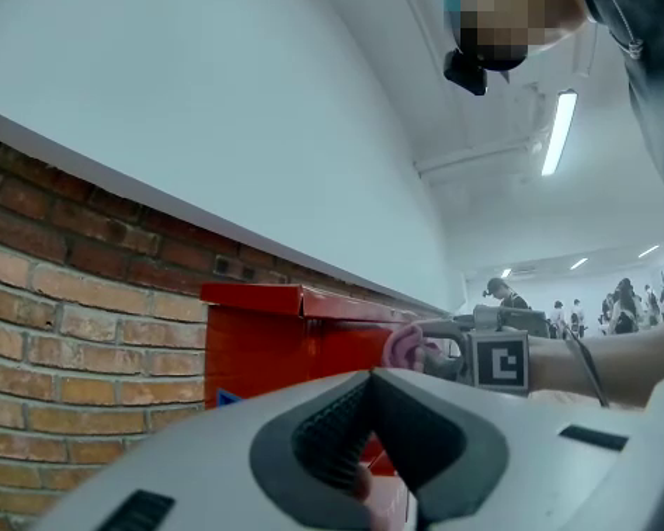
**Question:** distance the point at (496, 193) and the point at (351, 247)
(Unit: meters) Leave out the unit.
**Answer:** 2.68

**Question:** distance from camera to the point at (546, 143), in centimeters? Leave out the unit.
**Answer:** 118

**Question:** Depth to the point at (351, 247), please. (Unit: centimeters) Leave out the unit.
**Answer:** 73

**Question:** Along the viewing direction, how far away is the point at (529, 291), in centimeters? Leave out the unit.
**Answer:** 279

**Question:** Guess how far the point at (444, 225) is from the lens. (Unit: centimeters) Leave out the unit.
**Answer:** 287

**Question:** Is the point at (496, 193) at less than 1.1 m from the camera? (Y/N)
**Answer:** N

